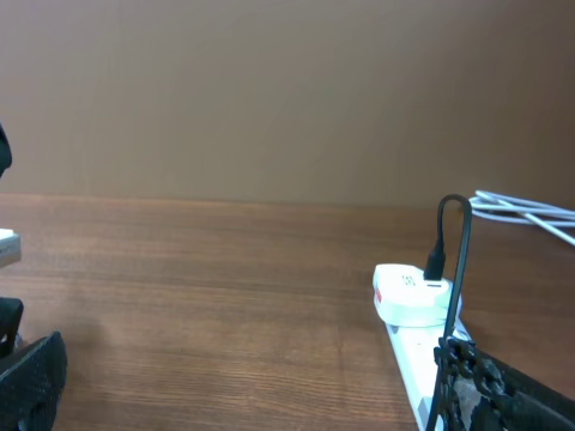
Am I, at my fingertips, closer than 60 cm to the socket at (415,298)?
Yes
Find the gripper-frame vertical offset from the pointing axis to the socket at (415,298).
13.5 cm down
